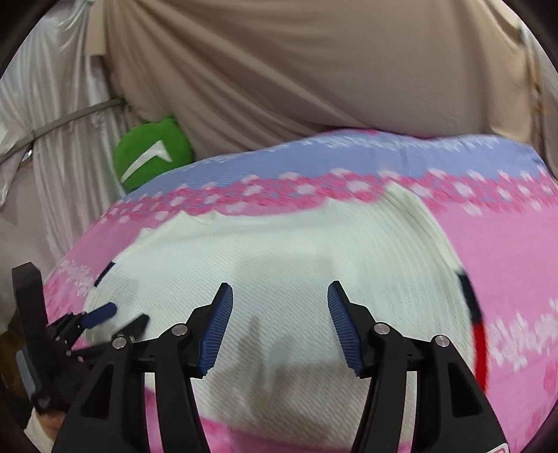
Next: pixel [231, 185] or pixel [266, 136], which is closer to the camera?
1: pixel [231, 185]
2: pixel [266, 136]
1
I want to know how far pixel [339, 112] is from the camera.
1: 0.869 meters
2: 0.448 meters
2
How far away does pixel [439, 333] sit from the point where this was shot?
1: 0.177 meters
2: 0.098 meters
2
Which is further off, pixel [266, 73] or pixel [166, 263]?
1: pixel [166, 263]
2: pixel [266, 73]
2
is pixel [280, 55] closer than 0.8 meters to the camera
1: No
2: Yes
2
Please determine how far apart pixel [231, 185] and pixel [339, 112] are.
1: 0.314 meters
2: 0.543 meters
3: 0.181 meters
1
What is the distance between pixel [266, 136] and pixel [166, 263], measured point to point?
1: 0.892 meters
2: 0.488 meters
2
